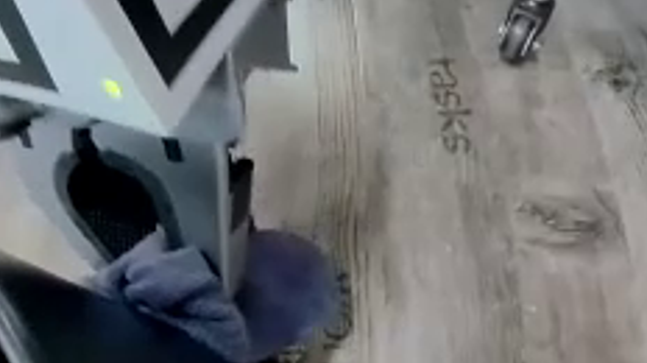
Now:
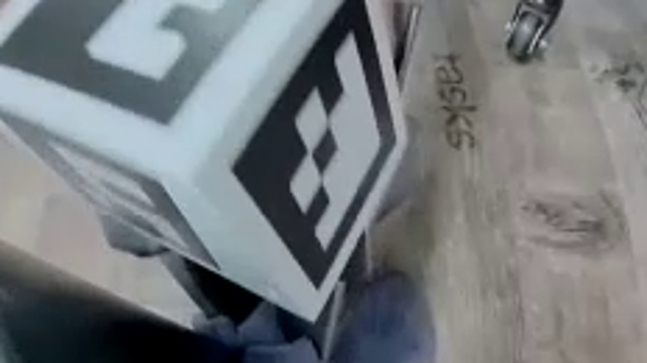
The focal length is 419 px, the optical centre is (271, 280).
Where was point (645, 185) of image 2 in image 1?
[640, 184]
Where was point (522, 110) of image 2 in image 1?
[517, 113]
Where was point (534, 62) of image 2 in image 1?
[527, 65]
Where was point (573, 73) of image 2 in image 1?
[566, 75]
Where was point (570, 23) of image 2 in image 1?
[562, 25]
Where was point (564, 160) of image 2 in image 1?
[559, 161]
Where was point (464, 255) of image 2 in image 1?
[461, 258]
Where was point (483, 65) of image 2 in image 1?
[477, 68]
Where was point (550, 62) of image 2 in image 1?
[543, 64]
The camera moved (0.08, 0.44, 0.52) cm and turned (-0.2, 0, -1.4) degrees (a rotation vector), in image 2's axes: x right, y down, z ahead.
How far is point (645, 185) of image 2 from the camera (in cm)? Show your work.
In image 1: (640, 184)
Lens distortion: too large to triangulate
Depth by eye ≈ 26.6 cm
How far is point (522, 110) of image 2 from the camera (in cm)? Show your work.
In image 1: (517, 113)
Lens distortion: too large to triangulate
Depth by eye ≈ 30.4 cm
